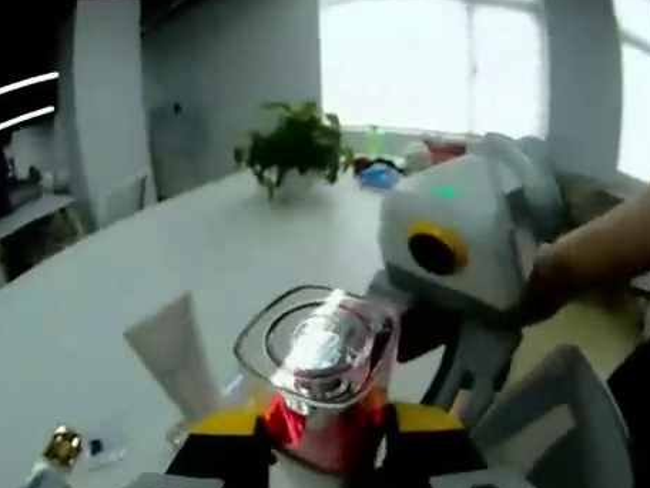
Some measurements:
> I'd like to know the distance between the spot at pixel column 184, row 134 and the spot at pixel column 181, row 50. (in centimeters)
Somewhere around 102.1 centimeters.
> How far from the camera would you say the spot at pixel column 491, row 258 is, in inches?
Depth: 4.1 inches.
